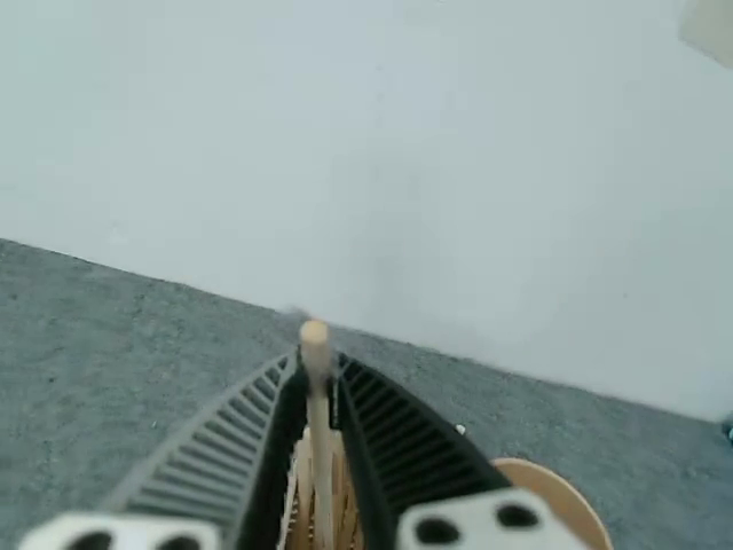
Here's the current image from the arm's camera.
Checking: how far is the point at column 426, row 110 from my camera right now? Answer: The camera is 38.5 cm from the point at column 426, row 110.
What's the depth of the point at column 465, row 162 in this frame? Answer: 41.2 cm from the camera.
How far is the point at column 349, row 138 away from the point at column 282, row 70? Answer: Looks like 7.0 cm.
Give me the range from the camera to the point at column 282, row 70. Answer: Somewhere near 37.2 cm.
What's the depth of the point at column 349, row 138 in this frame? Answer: The camera is 40.5 cm from the point at column 349, row 138.
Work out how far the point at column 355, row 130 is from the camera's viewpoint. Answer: The depth is 40.0 cm.
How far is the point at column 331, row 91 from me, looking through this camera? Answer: That's 38.0 cm.
